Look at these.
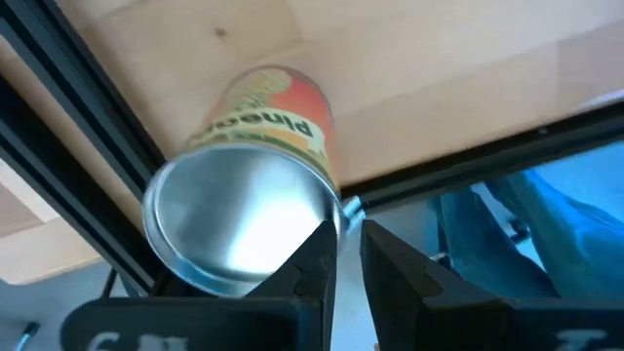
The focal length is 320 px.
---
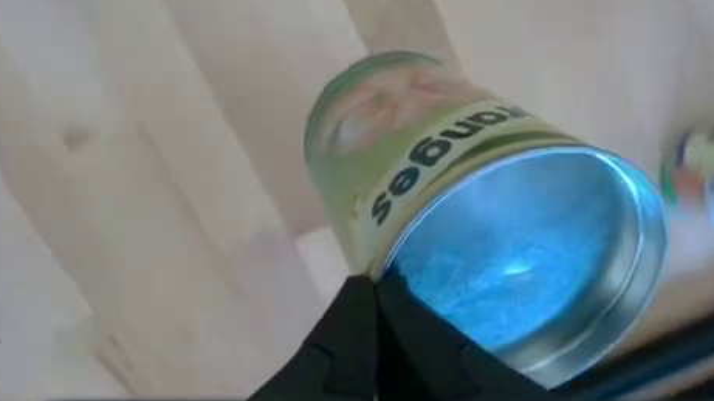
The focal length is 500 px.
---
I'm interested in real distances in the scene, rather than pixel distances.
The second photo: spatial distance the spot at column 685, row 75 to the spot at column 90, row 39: 0.366m
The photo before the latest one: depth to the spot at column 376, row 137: 0.201m
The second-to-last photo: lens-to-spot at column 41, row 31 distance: 0.154m
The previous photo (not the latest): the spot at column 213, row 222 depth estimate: 0.115m
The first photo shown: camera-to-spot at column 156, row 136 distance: 0.201m
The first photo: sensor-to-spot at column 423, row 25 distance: 0.165m
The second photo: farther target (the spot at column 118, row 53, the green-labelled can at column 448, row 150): the spot at column 118, row 53
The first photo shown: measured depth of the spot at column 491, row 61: 0.175m
